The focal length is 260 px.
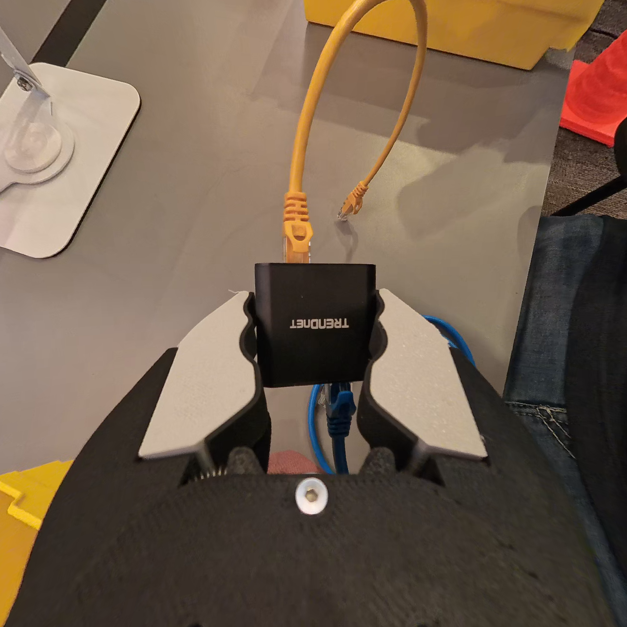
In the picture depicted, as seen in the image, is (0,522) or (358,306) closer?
(358,306)

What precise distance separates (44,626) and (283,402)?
0.205 metres

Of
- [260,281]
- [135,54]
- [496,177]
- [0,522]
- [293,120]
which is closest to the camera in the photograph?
[260,281]

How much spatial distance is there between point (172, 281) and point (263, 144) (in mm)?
178

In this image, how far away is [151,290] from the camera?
265mm

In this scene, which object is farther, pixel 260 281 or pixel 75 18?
pixel 75 18

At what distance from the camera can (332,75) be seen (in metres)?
0.302

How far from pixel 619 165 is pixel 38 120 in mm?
573

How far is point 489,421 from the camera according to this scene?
0.066 meters

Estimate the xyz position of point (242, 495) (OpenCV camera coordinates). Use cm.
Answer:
(-1.3, 3.4, 4.9)

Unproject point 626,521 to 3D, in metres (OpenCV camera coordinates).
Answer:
(0.228, 0.151, 0.192)

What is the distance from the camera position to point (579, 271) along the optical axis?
26.1cm

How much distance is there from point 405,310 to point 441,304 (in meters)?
0.164

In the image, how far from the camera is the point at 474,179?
0.887 ft

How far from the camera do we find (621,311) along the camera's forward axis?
22.8 centimetres

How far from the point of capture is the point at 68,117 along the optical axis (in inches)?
11.96

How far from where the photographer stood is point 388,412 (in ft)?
0.223
